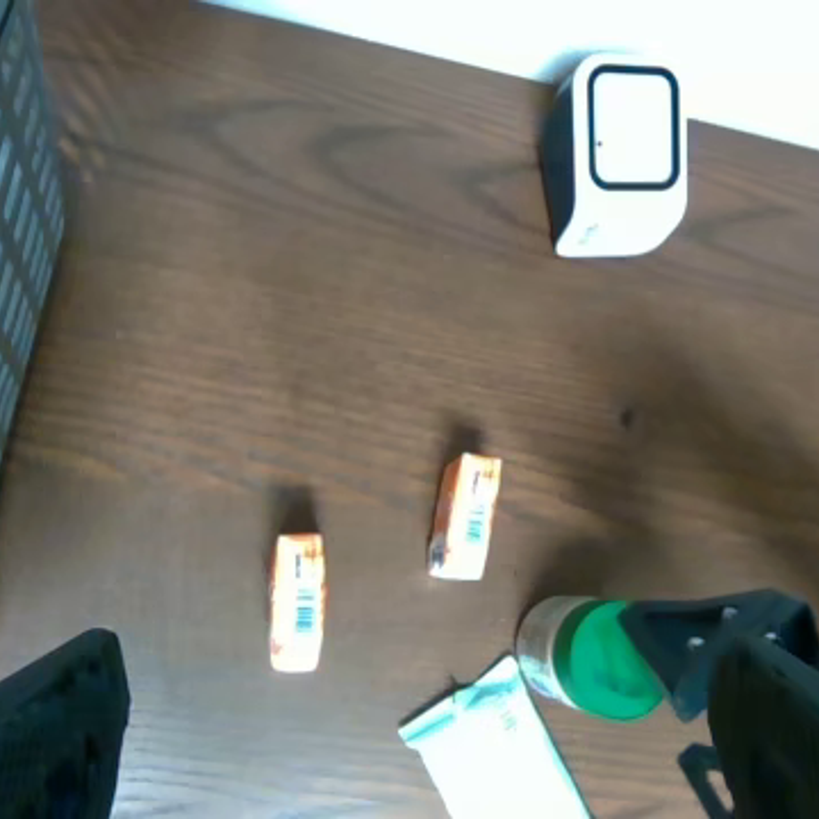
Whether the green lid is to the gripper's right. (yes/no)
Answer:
yes
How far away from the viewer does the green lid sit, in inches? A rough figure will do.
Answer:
about 16 inches
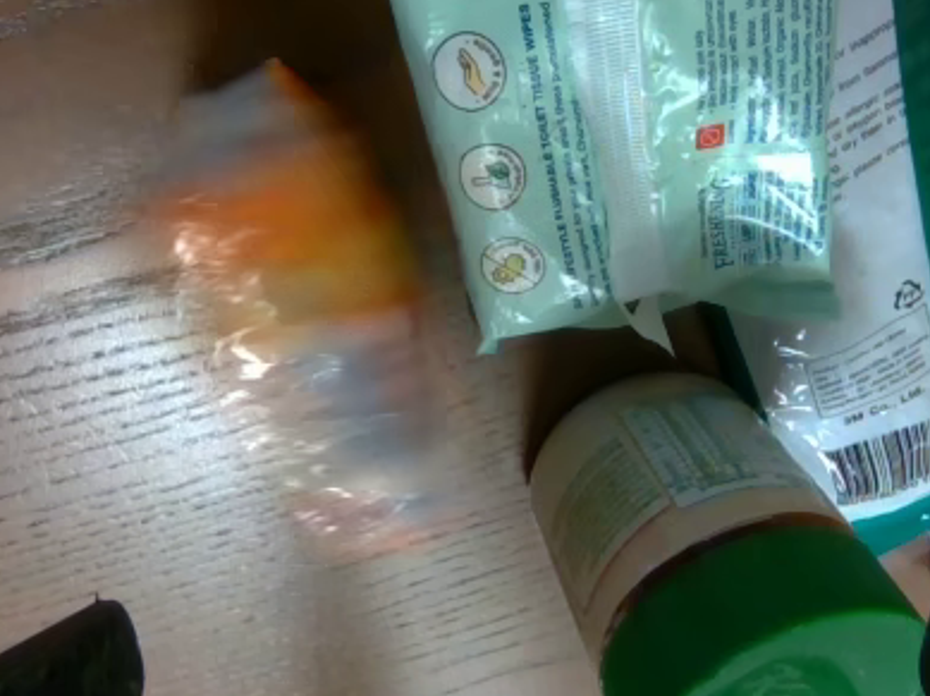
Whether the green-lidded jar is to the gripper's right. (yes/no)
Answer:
yes
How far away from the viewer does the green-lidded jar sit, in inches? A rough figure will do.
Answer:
about 6 inches
